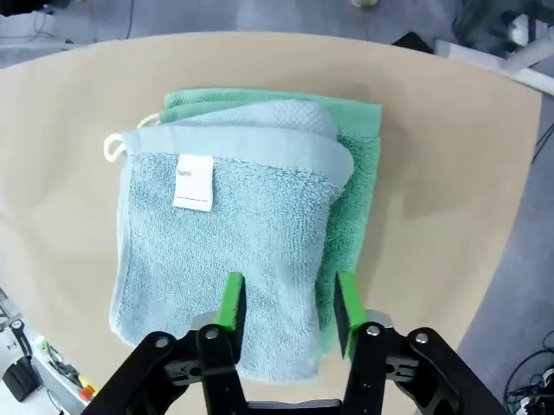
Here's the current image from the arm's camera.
> Measure how far the small white tag at 193,182 and the blue-grey towel at 225,251 are from each other. Answer in centimeters. Just the number.
4.6
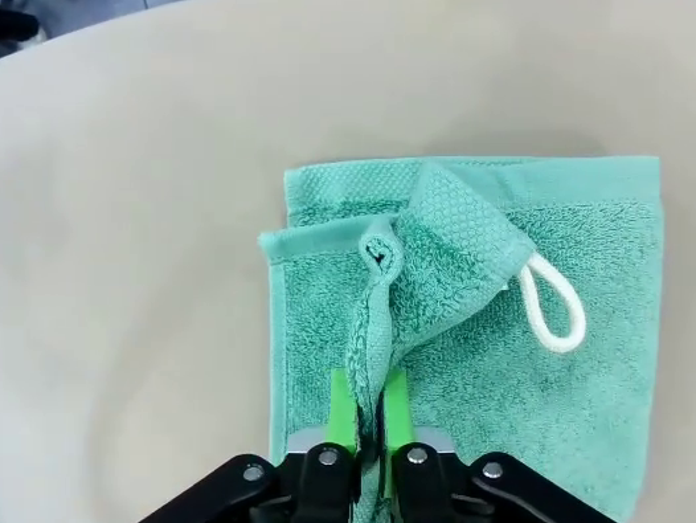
> Measure how far pixel 94,347 and the mint green towel at 574,325 are from each other. Answer in centimeters. Just the number.
26.8
